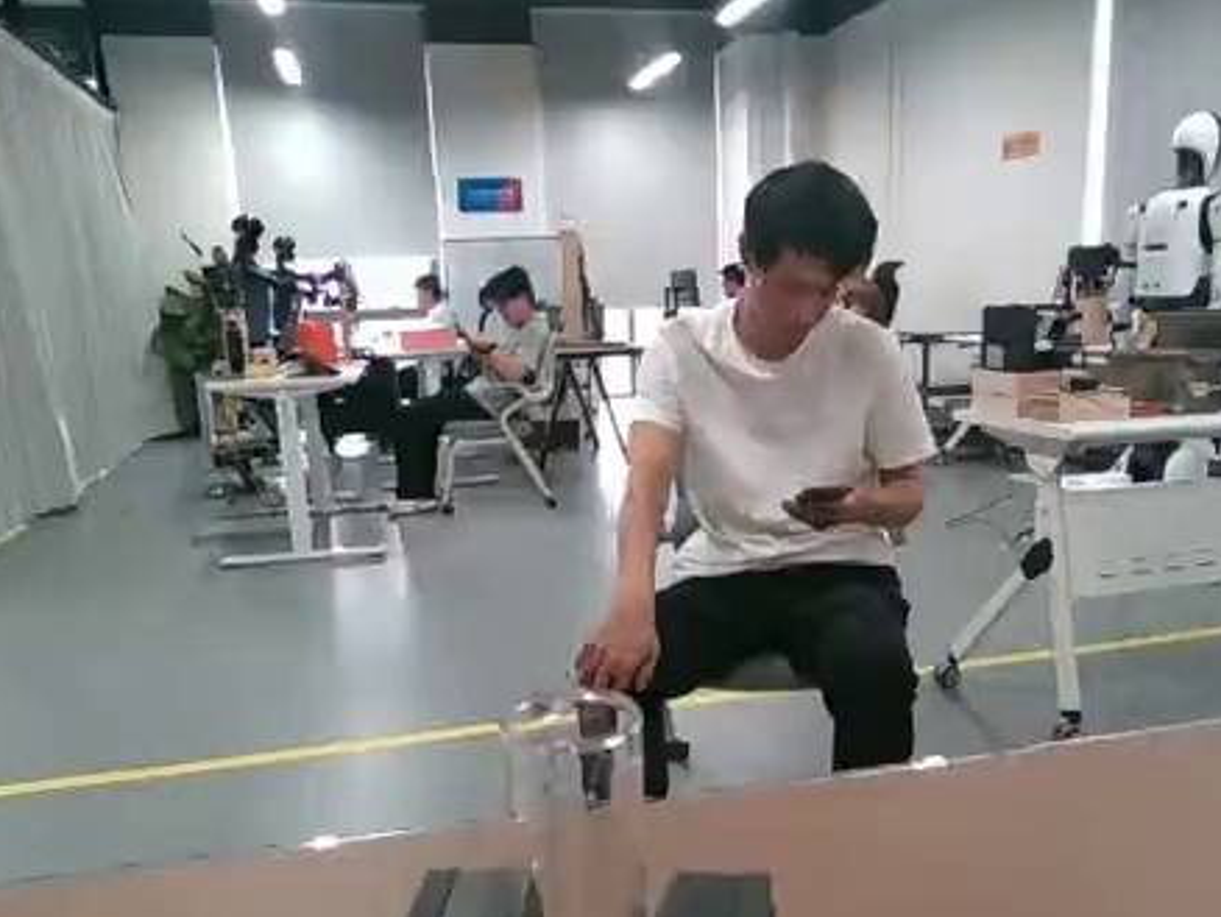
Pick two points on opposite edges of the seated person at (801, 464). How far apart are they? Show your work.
Physical size ≈ 47.9 cm
Opposite edges: (625, 453), (926, 473)
Size in the image = √((926 - 625)² + (473 - 453)²) = 302 px
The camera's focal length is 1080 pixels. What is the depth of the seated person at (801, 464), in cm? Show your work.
Distance = focal length · physical size / size in the image = 1080 · 47.9 / 302 = 171.3 cm
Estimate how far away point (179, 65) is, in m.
6.12
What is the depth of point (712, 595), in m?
1.72
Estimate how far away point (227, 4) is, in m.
6.07
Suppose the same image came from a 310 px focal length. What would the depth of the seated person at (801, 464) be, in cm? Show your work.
Distance = focal length · physical size / size in the image = 310 · 47.9 / 302 = 49.2 cm
